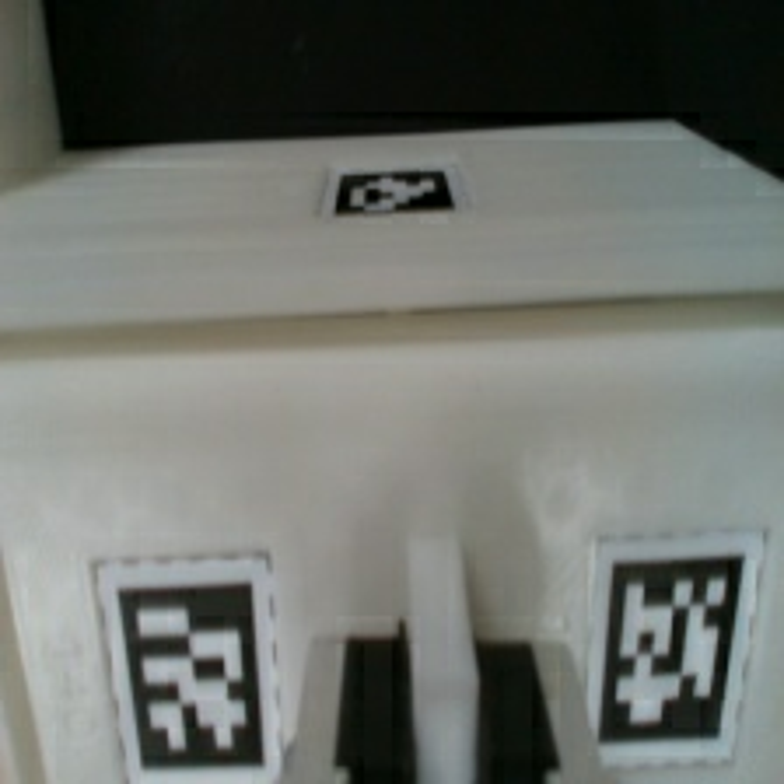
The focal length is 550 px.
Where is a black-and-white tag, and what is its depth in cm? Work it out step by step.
Position in the image: (190, 642)
Edges: (114, 676), (275, 668)
Span in pixels = √((275 - 114)² + (676 - 668)²) = 161 px
Physical span ≈ 2.1 cm
Distance = focal length · physical span / span in pixels = 550 · 2.1 / 161 = 7.2 cm
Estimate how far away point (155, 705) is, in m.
0.07
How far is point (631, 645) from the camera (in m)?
0.07
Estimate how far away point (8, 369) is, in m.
0.06
